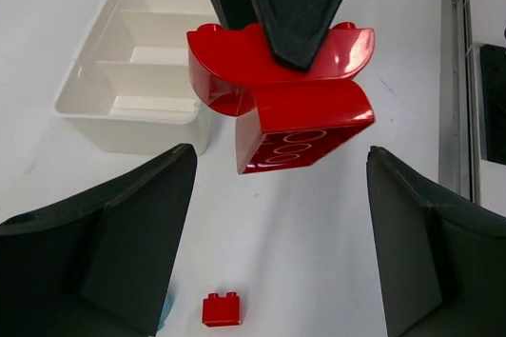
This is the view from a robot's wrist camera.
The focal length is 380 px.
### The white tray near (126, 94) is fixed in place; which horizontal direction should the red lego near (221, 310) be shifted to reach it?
left

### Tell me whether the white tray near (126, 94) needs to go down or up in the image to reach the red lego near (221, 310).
down

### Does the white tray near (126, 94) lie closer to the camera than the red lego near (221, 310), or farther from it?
farther

